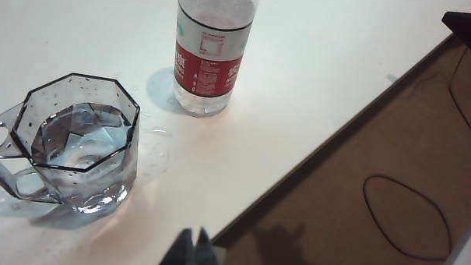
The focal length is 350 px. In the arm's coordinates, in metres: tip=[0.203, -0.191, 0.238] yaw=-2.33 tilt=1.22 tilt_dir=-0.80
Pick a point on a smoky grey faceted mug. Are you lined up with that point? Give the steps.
Smoky grey faceted mug: at (75, 143)
Going straight down, the gripper lands: below the picture
Error right in the picture ≈ -0.103 m
Error up in the picture ≈ 0.139 m
Picture right, in the arm's axes = (cos(yaw), sin(yaw)) = (cos(-2.33), sin(-2.33)) = (-0.688, -0.725)
Picture up, in the arm's axes = (-sin(yaw), cos(yaw)) = (0.725, -0.688)
Move = error right * picture right + error up * picture up = -0.103 * (-0.688, -0.725) + 0.139 * (0.725, -0.688) = (0.172, -0.021) m
New position = tip + move = (0.203, -0.191) + (0.172, -0.021) = (0.375, -0.212) m
Distance to move = sqrt(0.172^2 + (-0.021)^2) = 0.173 m
Lined up (within 0.02 m)? 0.173 >= 0.02, so no
